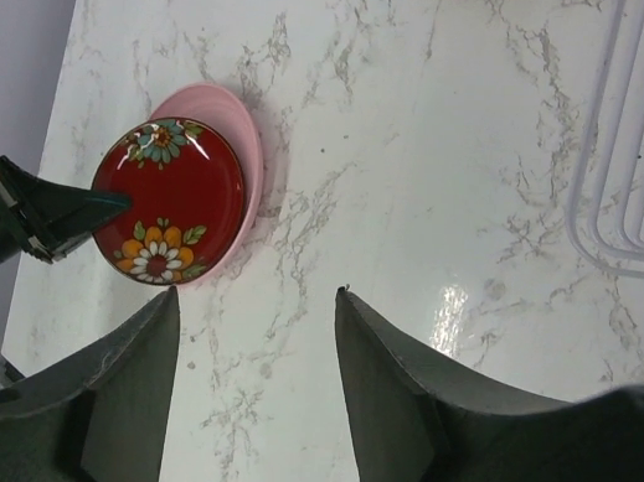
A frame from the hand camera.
Along the tool axis, the red plate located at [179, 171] sits beyond the tool tip by 0.26 m.
Measured against the claw, the red plate lies left.
